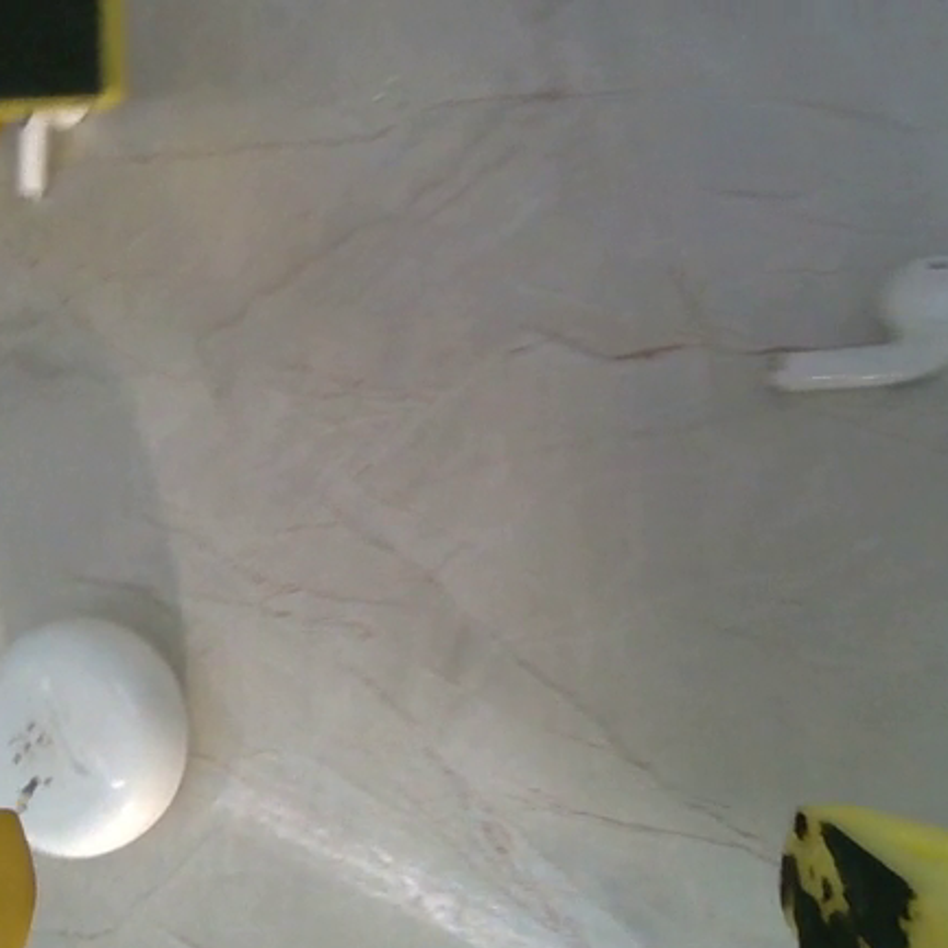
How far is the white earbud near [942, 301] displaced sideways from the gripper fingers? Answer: Right by 8.5 centimetres
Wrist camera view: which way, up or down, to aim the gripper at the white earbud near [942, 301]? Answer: Up
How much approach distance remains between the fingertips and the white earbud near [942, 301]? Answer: 6.8 centimetres
